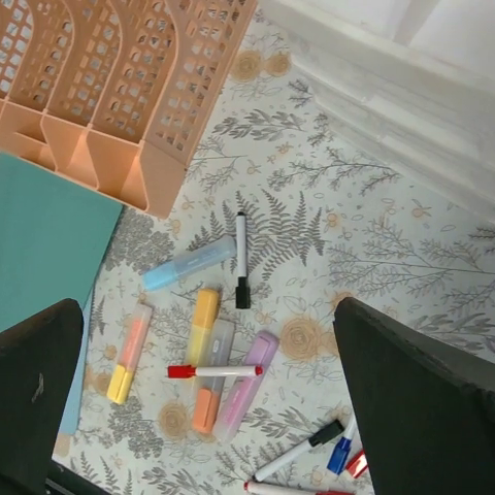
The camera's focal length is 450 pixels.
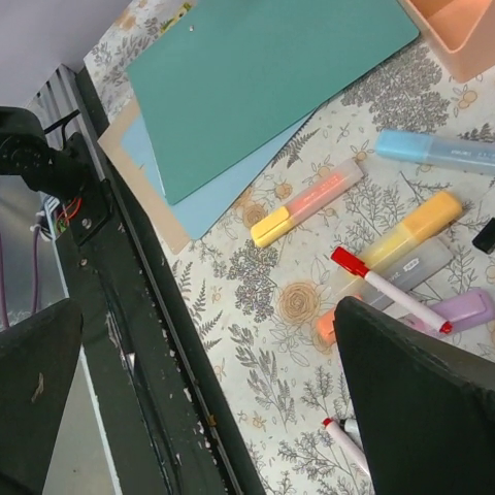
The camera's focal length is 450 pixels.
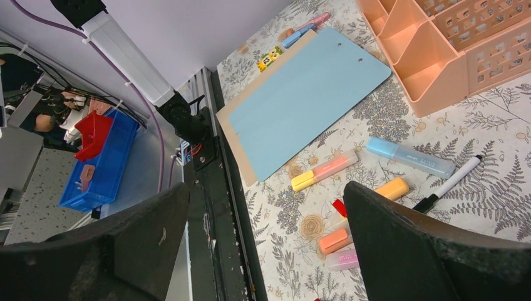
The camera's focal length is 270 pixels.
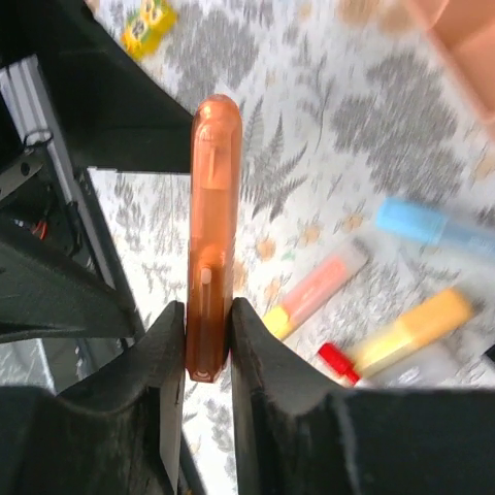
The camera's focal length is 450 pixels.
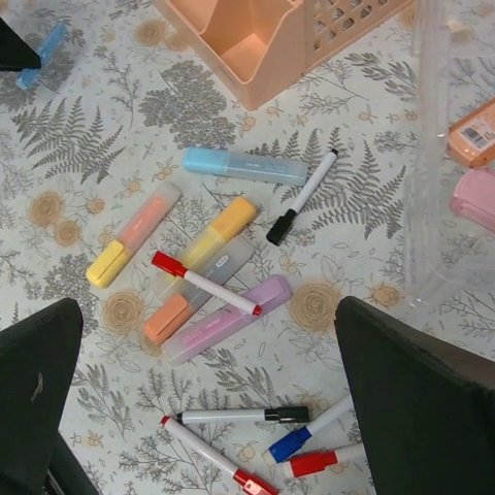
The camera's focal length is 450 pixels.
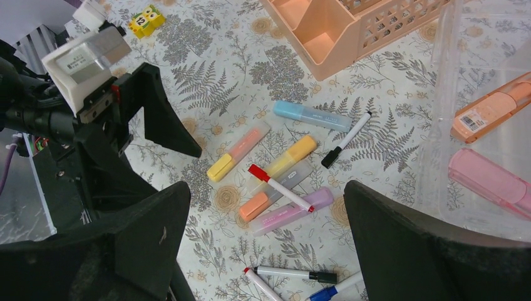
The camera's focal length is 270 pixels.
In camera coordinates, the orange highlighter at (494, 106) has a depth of 21.5 centimetres.
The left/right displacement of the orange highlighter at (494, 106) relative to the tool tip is 18.3 centimetres right.
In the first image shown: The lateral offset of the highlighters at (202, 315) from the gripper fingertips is 0.8 centimetres left.
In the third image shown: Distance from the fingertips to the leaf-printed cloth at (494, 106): 36.8 centimetres.
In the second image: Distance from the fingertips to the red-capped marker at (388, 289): 22.9 centimetres.
